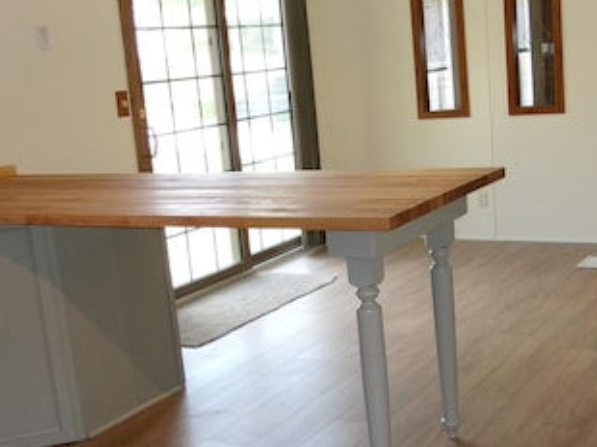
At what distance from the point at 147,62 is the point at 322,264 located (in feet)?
5.91

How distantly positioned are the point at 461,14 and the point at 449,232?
3748mm

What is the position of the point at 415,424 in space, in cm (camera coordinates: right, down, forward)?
(44, 76, 365)

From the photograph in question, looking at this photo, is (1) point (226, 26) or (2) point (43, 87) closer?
(2) point (43, 87)

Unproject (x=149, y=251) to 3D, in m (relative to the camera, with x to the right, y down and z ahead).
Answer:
(-0.62, 0.12, 4.13)

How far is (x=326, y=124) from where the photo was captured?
7.08m

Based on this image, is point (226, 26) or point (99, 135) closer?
point (99, 135)

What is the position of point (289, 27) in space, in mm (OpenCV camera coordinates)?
(-54, -1343, 6758)

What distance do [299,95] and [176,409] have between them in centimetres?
328

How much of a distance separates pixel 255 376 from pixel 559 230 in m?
2.99

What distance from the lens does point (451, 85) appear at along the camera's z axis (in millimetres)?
6812

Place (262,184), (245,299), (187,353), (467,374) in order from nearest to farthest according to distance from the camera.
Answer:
(262,184), (467,374), (187,353), (245,299)

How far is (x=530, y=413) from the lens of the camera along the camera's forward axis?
364 cm

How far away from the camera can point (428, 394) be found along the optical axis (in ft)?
13.0

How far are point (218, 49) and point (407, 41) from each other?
145cm

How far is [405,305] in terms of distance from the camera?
210 inches

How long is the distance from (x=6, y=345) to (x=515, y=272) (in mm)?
3220

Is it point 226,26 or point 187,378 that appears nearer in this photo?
point 187,378

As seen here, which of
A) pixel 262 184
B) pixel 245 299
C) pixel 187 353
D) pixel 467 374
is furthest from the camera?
pixel 245 299

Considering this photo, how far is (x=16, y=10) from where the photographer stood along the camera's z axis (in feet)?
15.7

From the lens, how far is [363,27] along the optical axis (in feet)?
23.2

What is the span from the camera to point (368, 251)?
276 centimetres

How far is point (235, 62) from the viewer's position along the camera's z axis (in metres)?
6.31
